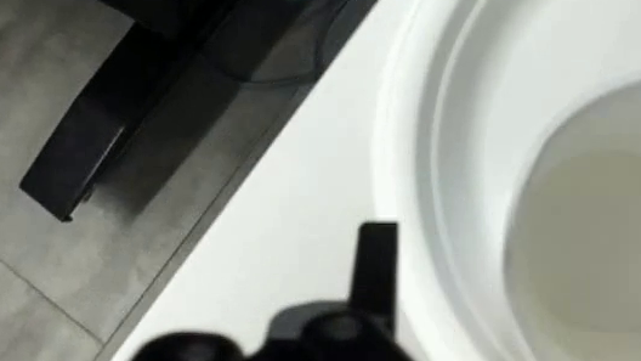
Question: Is point (x=349, y=359) more than 0.3 m from where the picture was taken? Reply YES or NO.
Answer: NO

Question: Find the distance between point (x=298, y=69) and point (x=66, y=24). [metres]
Answer: around 0.325 m

Question: dist point (x=24, y=44) to point (x=346, y=140) in metres?
Answer: around 1.047 m

Question: How far back from the lens is point (x=24, y=44) in metres?
Answer: around 1.255 m

Question: distance from camera to point (x=346, y=140) in metres?
Answer: around 0.307 m

Question: i need the depth for point (x=529, y=44)
[metres]
Answer: around 0.296 m

